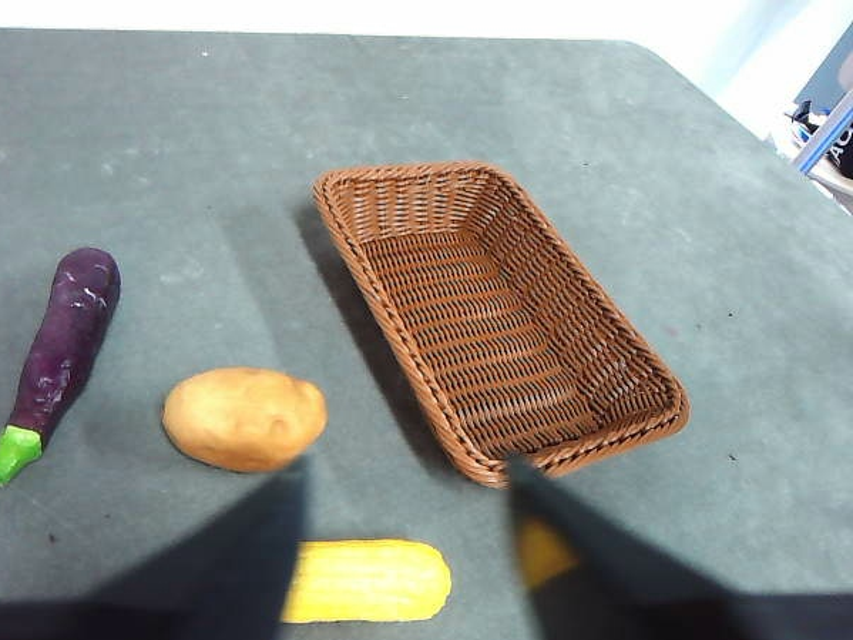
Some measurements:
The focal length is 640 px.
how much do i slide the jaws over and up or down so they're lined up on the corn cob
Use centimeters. left: 2.2, down: 16.2
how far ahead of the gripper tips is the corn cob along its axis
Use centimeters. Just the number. 15.8
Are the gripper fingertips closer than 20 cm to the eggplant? No.
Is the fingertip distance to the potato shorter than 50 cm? Yes.
